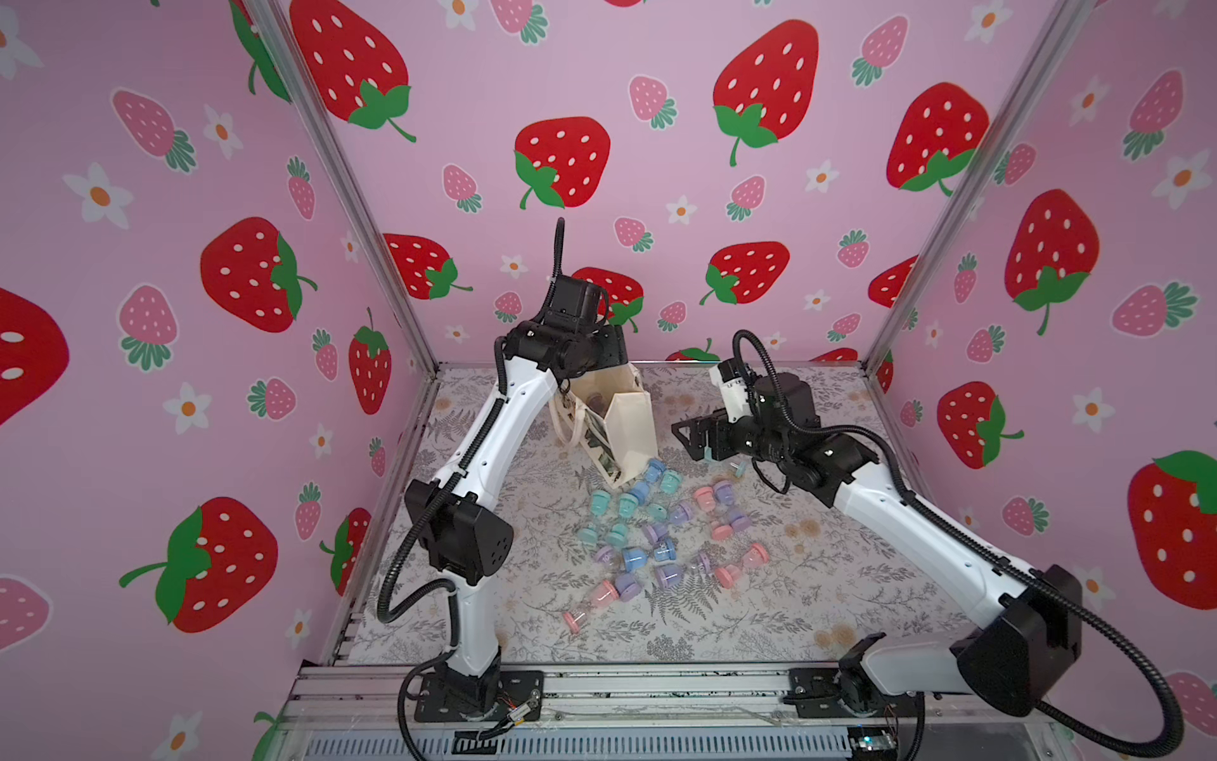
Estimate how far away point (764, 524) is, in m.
0.948
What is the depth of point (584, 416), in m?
0.840
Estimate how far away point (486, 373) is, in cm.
122.1
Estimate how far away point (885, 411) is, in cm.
120.5
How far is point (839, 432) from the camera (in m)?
0.585
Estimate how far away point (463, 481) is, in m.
0.496
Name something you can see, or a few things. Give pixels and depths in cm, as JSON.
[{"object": "teal hourglass near bag", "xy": [626, 508], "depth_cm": 93.8}, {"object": "blue hourglass near bag", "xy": [656, 468], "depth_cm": 101.0}]
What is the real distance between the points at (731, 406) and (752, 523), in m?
0.367
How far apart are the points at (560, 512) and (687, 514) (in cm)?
26.5
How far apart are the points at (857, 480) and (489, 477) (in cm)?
41.3
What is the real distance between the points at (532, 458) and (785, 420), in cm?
64.2
